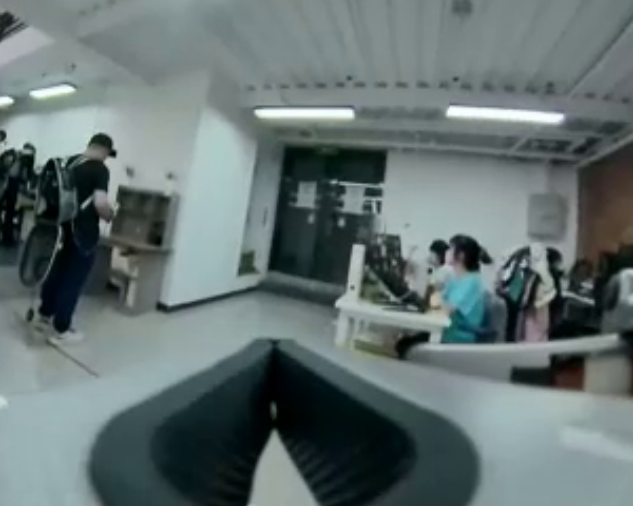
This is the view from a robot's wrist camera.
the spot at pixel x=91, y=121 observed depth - 3.40 m
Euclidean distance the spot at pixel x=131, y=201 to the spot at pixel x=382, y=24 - 3.11 m
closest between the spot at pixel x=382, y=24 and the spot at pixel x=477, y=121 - the spot at pixel x=382, y=24
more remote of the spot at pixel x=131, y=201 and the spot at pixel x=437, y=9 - the spot at pixel x=131, y=201
